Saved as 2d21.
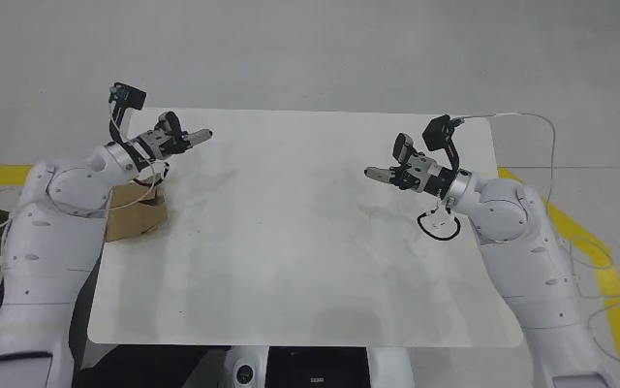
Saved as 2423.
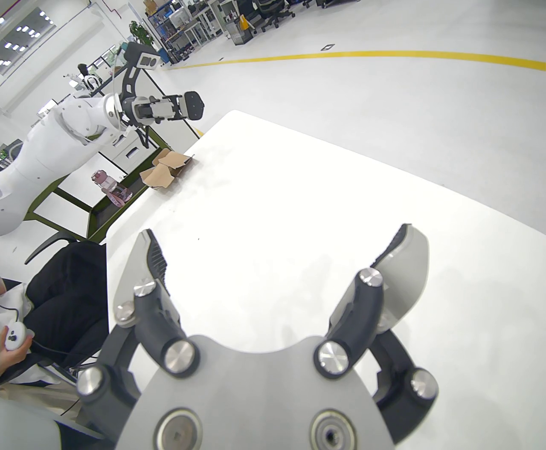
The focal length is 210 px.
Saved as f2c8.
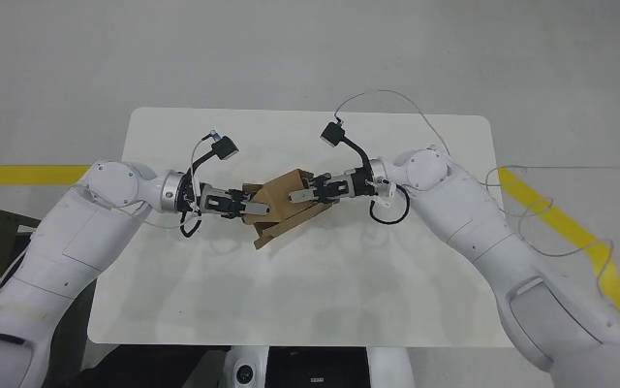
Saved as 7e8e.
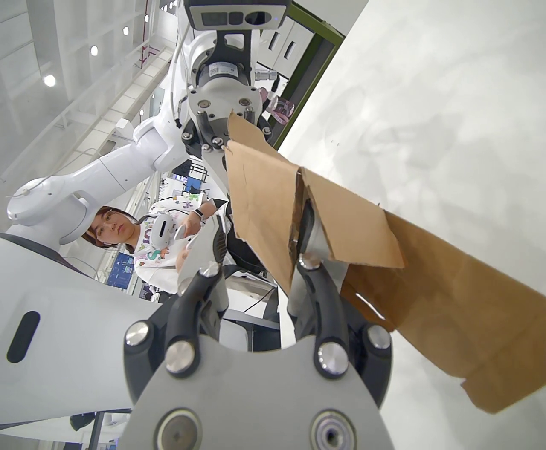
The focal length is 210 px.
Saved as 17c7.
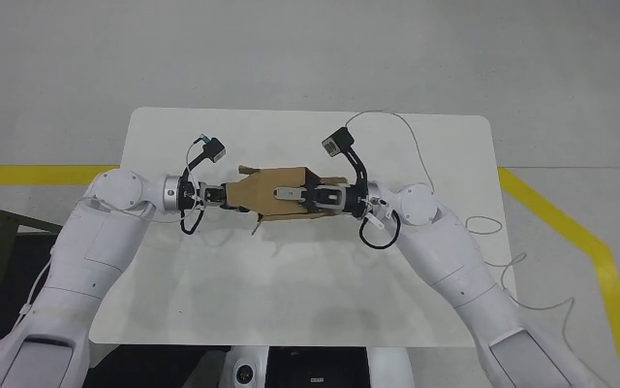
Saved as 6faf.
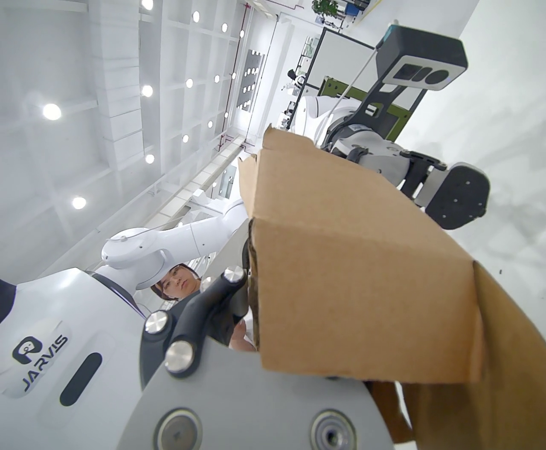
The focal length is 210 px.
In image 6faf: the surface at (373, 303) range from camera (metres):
0.06
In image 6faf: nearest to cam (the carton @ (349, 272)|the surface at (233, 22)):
carton @ (349, 272)
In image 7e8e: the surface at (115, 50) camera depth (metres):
4.20
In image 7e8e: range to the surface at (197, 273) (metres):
0.08
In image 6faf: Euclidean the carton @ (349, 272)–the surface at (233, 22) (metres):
6.85
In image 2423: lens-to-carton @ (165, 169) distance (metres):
0.58
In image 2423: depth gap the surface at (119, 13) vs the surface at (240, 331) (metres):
3.54
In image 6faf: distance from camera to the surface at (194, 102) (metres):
5.07
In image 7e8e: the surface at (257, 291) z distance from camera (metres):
1.01
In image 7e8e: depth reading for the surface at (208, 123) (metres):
0.18
